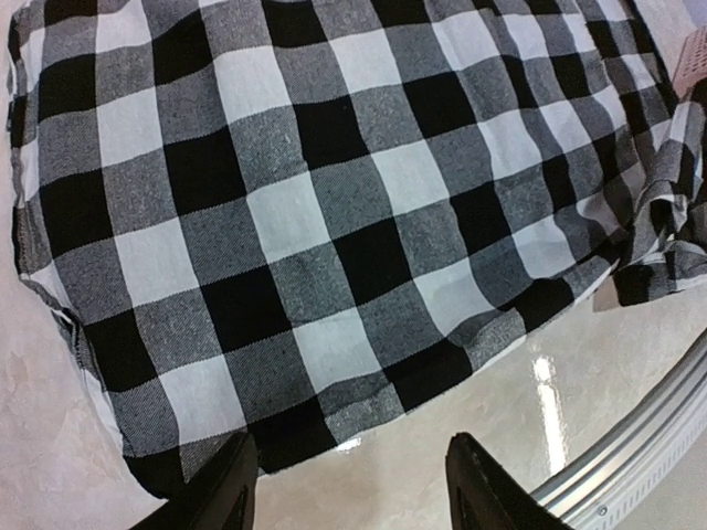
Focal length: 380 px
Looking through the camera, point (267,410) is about 185 mm away.
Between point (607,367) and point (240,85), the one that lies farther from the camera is point (607,367).
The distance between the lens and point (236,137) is 188 mm.
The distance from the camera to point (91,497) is 171 mm.
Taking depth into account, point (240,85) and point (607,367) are 341 mm apart.
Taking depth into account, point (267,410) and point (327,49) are 212 mm apart.
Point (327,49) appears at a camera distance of 206 mm.
